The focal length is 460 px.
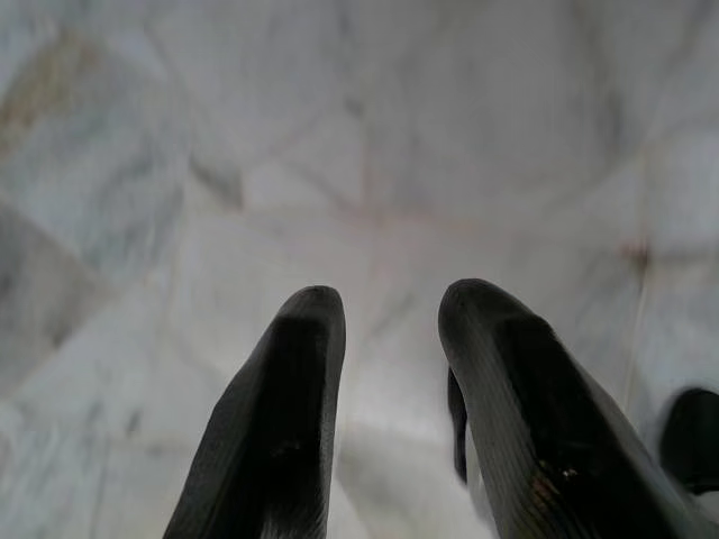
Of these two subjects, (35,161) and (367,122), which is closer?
(367,122)

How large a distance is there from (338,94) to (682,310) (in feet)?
1.869

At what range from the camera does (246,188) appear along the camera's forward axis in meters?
0.714

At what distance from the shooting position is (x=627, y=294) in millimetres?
607

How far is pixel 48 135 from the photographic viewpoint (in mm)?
846

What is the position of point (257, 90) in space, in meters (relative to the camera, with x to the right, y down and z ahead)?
(-0.174, -0.297, 0.758)

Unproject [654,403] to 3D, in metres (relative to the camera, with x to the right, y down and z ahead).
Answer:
(0.381, 0.176, 0.594)

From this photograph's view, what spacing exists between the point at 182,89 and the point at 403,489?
2.451ft

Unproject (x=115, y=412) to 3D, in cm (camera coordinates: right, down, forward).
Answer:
(-39.9, 23.2, 73.5)

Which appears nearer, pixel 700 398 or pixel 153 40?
pixel 700 398

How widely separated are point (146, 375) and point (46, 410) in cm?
20.9

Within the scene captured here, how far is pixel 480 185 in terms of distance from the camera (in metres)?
0.648

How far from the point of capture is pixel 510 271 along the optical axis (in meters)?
0.632

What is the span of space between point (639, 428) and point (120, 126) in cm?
94.9

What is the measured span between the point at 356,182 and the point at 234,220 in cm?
20.0

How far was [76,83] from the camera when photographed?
2.767 feet

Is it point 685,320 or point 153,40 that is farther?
point 153,40

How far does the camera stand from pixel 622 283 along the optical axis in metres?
0.609

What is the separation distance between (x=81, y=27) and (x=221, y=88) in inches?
12.64

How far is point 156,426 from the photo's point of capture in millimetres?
713

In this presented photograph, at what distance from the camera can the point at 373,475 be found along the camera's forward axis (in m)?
0.652
